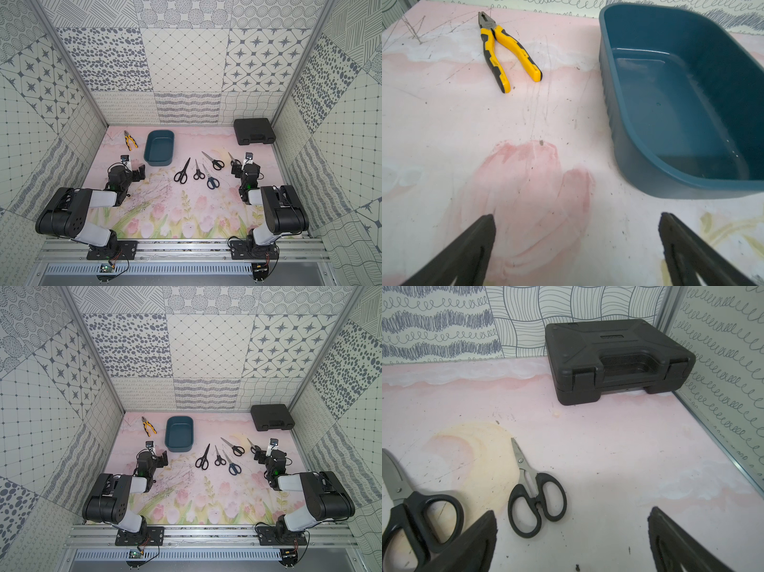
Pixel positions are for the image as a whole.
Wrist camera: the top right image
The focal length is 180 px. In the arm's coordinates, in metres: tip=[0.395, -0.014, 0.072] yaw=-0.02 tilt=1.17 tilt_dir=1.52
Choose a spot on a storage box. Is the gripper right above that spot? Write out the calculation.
Storage box: pixel (636, 162)
Spot straight below the gripper: (573, 242)
Gap right in the image ~ 0.043 m
Gap up in the image ~ 0.040 m
Image right, in the arm's axes = (cos(yaw), sin(yaw)) = (cos(-0.02), sin(-0.02)) = (1.000, -0.020)
Image up, in the arm's axes = (-sin(yaw), cos(yaw)) = (0.020, 1.000)
Move = gap right * image right + gap up * image up = 0.043 * (1.000, -0.020) + 0.040 * (0.020, 1.000) = (0.044, 0.039) m
Target = tip + move = (0.395, -0.014) + (0.044, 0.039) = (0.439, 0.025) m
Length of the move = sqrt(0.044**2 + 0.039**2) = 0.059 m
Lined up (within 0.02 m)? 0.059 >= 0.02, so no
